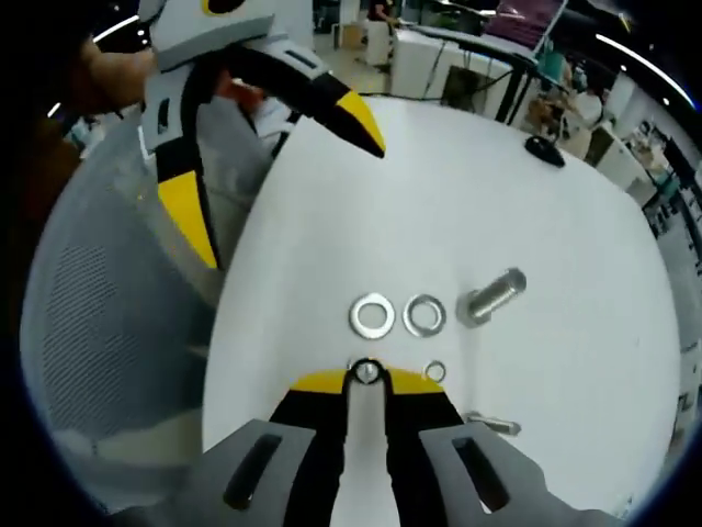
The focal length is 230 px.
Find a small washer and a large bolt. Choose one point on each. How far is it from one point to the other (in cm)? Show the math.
Small washer: at (374, 299), depth ≈ 18.0 cm
Large bolt: at (476, 306), depth ≈ 15.6 cm
Gap in the image plane ≈ 7.5 cm
Depth gap = 18.0 - 15.6 = 2.4 cm
Straight-line distance = √(gap in the image plane² + depth gap²) = √(7.5² + 2.4²) = 7.9 cm
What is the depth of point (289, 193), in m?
0.232
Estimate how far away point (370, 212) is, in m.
0.221
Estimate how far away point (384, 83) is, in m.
2.391
